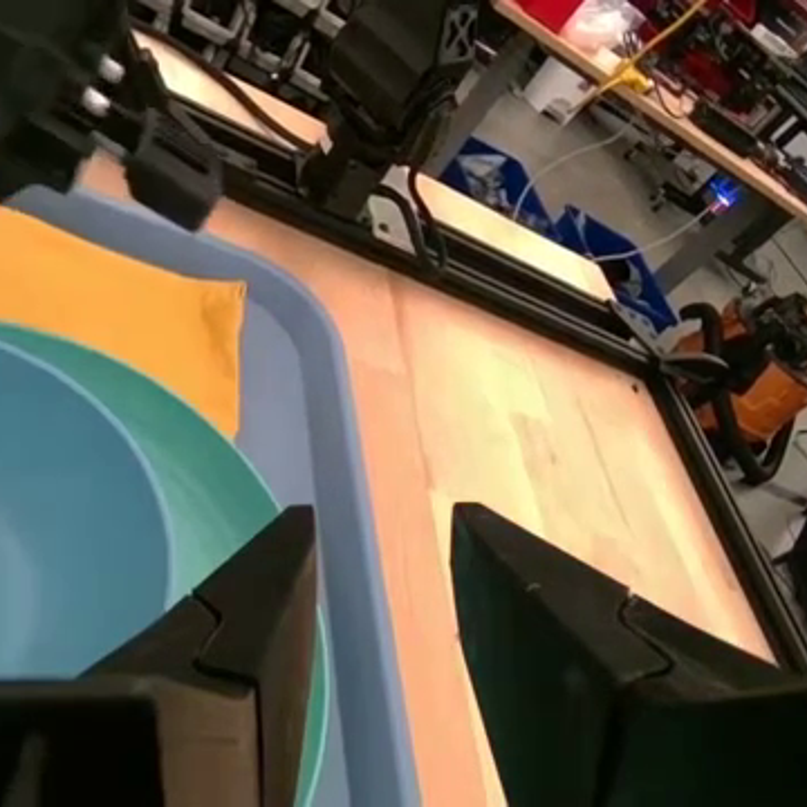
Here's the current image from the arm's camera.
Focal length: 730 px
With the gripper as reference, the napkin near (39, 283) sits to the left.
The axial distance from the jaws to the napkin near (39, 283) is 27 centimeters.
